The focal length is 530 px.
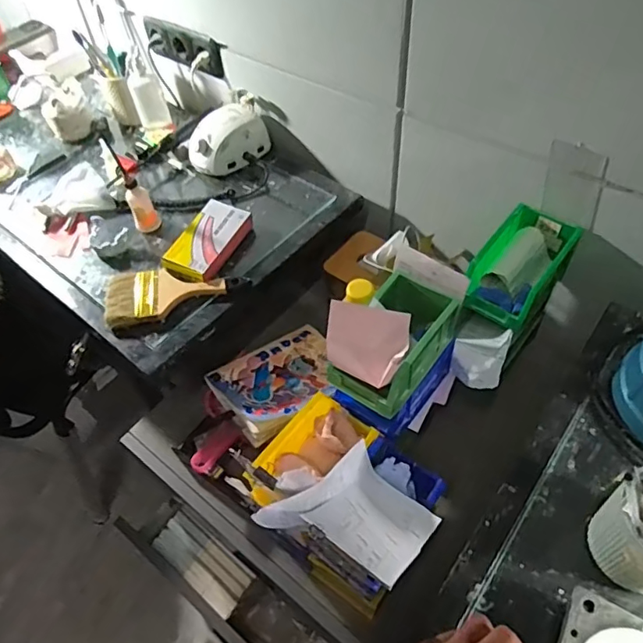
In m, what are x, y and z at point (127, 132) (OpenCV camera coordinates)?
(-0.404, -0.394, 1.102)

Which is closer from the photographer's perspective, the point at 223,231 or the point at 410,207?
the point at 223,231

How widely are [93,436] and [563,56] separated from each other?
5.927 ft

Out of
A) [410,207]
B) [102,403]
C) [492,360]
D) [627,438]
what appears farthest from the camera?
[102,403]

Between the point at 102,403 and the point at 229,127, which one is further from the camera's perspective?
the point at 102,403

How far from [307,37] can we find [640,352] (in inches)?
41.61

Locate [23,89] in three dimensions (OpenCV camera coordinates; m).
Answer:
(-0.641, -0.499, 1.137)

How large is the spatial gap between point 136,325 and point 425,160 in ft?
1.843

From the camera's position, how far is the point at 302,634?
935 mm

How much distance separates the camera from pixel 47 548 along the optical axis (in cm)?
131.4

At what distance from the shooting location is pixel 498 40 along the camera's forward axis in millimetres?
823

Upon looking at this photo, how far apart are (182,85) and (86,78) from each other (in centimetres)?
23.6

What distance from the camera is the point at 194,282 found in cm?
82.0

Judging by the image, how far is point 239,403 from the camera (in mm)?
796

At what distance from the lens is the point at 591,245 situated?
0.860 m

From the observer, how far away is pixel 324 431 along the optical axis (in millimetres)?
684

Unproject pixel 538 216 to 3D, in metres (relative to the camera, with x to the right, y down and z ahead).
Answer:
(0.322, -0.156, 0.787)

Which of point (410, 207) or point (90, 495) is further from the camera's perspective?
point (90, 495)

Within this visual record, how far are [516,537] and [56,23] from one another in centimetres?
145.3

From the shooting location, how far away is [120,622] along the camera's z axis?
46.33 inches

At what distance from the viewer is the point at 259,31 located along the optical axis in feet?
4.104

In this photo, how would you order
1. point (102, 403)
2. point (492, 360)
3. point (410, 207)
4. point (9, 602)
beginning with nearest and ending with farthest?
point (492, 360), point (410, 207), point (9, 602), point (102, 403)

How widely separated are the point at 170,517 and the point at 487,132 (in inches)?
35.51
